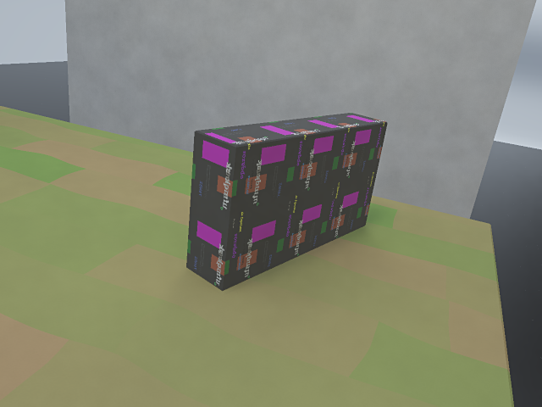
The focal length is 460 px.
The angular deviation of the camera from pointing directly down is 68 deg.
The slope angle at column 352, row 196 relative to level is 90 deg.
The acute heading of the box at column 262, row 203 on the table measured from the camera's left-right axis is 48 deg.
